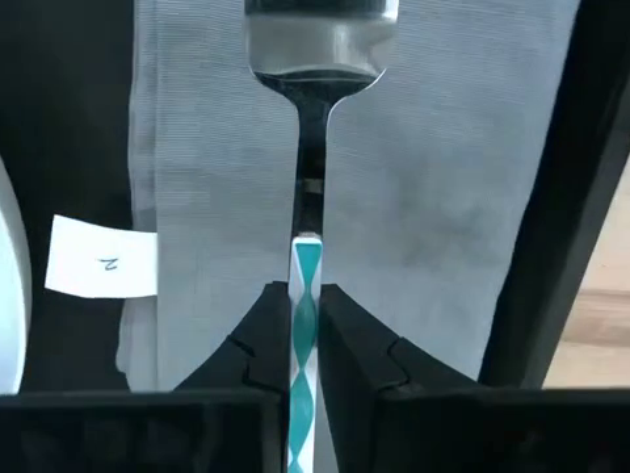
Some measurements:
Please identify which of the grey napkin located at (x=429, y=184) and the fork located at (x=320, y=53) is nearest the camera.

the fork

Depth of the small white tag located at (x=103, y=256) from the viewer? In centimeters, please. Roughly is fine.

13 cm

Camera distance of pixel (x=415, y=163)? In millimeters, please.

138 mm

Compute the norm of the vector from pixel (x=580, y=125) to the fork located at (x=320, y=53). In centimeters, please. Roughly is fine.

9 cm

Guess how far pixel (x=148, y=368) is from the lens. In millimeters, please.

172 mm

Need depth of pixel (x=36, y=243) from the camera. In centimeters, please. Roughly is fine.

15 cm

